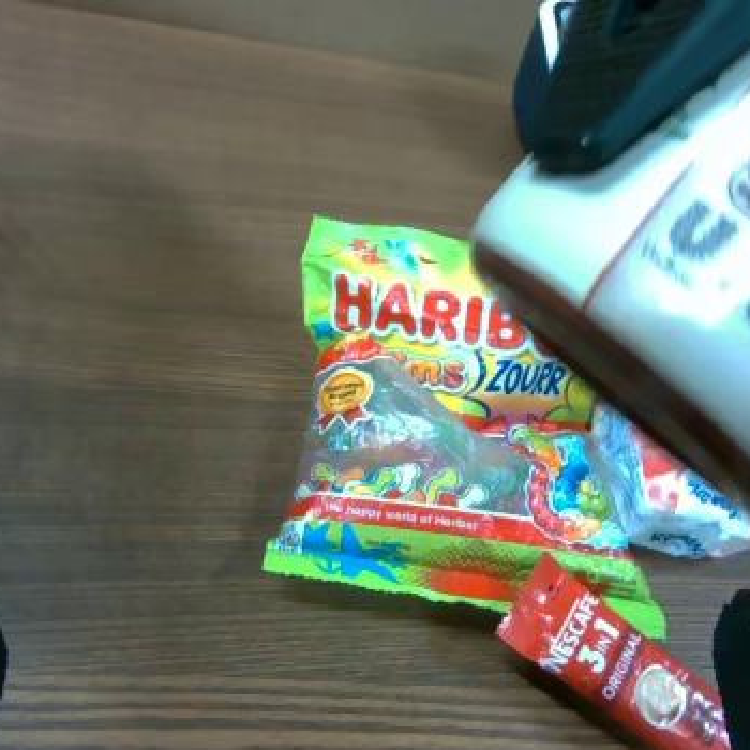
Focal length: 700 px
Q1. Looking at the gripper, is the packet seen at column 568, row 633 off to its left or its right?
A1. Right

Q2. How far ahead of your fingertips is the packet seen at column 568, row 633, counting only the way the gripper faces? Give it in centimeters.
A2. 9.7 cm

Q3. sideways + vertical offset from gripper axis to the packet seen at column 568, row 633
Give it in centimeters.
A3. 6.7 cm to the right / 9.8 cm down

